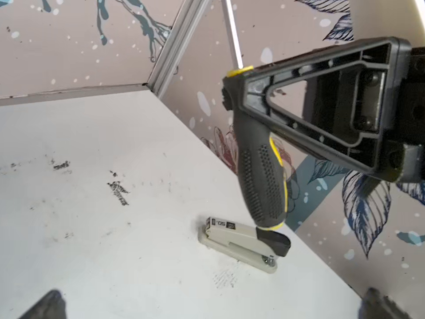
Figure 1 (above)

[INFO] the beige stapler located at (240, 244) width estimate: 0.056m.
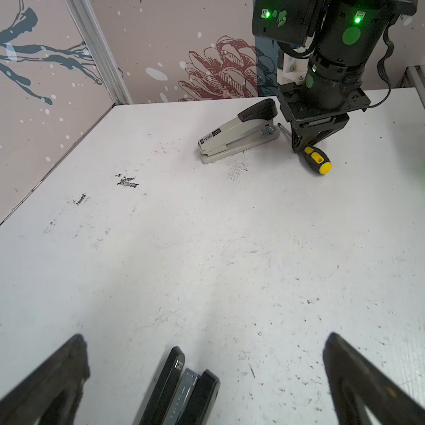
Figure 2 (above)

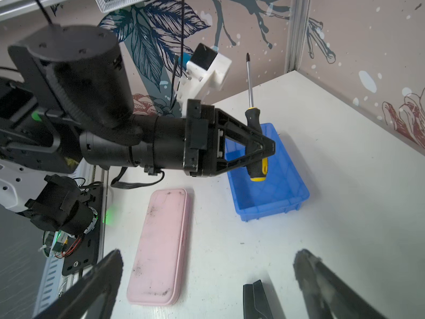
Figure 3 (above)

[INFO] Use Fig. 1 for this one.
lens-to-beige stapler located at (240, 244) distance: 0.490m.
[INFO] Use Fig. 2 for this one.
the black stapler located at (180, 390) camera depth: 0.210m.
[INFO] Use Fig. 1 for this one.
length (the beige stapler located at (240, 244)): 0.144m.
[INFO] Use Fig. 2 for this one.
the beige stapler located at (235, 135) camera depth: 0.416m.
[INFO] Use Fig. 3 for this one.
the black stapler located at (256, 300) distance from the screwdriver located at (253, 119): 0.250m.
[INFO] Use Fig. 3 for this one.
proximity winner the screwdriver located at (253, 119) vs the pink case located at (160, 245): The screwdriver.
